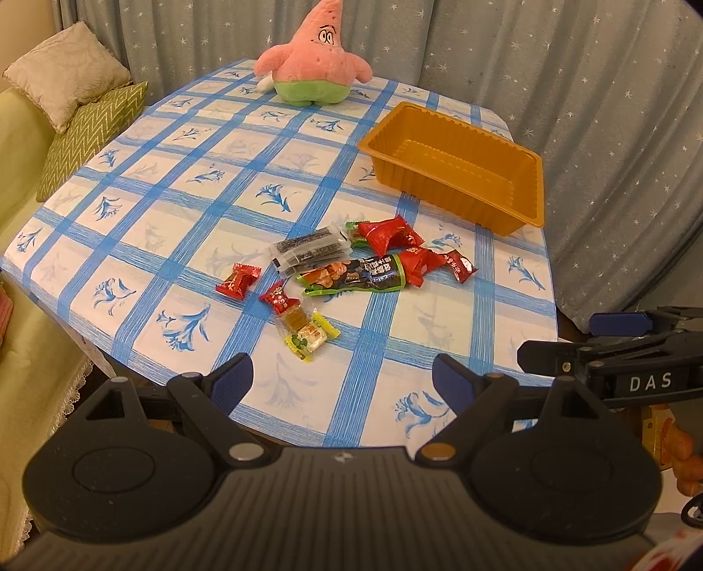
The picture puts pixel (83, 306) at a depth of 29.4 centimetres.
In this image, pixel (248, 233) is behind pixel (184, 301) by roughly 6.9 centimetres.
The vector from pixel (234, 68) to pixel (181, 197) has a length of 59.9 centimetres.
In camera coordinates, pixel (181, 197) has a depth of 41.5 centimetres.
